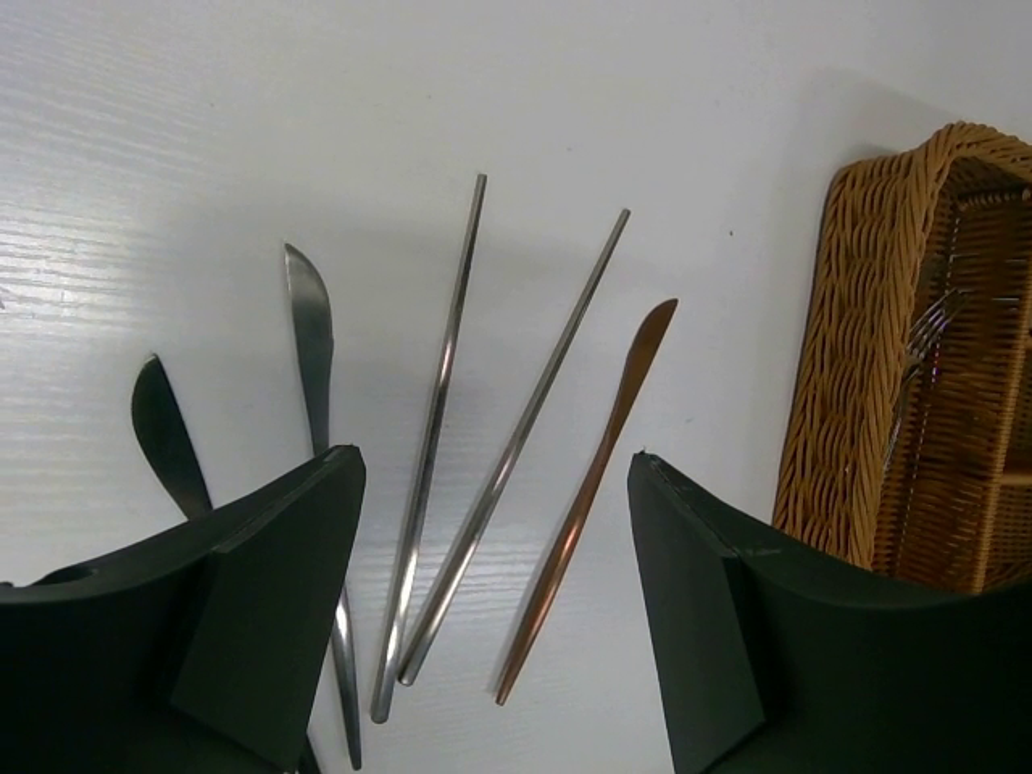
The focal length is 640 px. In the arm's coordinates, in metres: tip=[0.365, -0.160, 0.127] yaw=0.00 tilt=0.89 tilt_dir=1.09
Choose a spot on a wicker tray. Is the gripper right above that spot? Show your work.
Wicker tray: at (952, 536)
Where the gripper would land: (358, 405)
Error right in the picture ≈ 0.357 m
Error up in the picture ≈ -0.100 m
Picture right, in the arm's axes = (cos(yaw), sin(yaw)) = (cos(0.00), sin(0.00)) = (1.000, 0.000)
Picture up, in the arm's axes = (-sin(yaw), cos(yaw)) = (0.000, 1.000)
Move = error right × picture right + error up × picture up = 0.357 × (1.000, 0.000) + (-0.100) × (0.000, 1.000) = (0.357, -0.100) m
Goal = tip + move = (0.365, -0.160) + (0.357, -0.100) = (0.722, -0.260) m
Length of the move = √(0.357² + (-0.100)²) = 0.371 m
Lined up (within 0.02 m)? 0.371 ≥ 0.02, so no
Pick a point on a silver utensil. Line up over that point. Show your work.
Silver utensil: at (463, 547)
Where the gripper would land: (358, 405)
Error right in the picture ≈ 0.044 m
Error up in the picture ≈ -0.066 m
Picture right, in the arm's axes = (cos(yaw), sin(yaw)) = (cos(0.00), sin(0.00)) = (1.000, 0.000)
Picture up, in the arm's axes = (-sin(yaw), cos(yaw)) = (0.000, 1.000)
Move = error right × picture right + error up × picture up = 0.044 × (1.000, 0.000) + (-0.066) × (0.000, 1.000) = (0.044, -0.066) m
Goal = tip + move = (0.365, -0.160) + (0.044, -0.066) = (0.409, -0.226) m
Length of the move = √(0.044² + (-0.066)²) = 0.079 m
Lined up before the move (within 0.02 m)? 0.079 ≥ 0.02, so no
